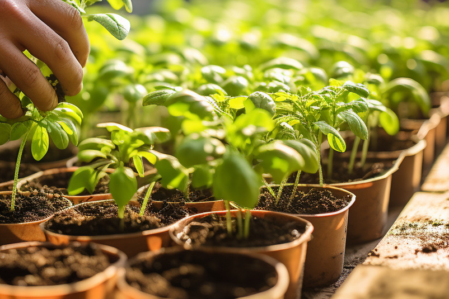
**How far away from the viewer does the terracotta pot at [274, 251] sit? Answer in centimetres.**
That's 52.0 centimetres.

